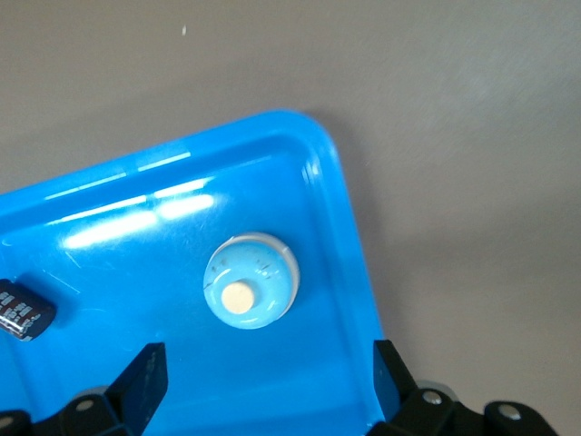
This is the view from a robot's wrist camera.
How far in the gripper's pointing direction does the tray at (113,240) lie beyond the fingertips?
10.4 centimetres
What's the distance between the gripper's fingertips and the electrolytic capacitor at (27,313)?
20.9 centimetres
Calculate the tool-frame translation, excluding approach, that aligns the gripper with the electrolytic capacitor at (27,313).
Left: 18.5 centimetres; down: 2.1 centimetres
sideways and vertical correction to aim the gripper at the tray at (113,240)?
Left: 12.2 centimetres; up: 3.2 centimetres
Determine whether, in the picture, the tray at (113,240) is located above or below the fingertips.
Above
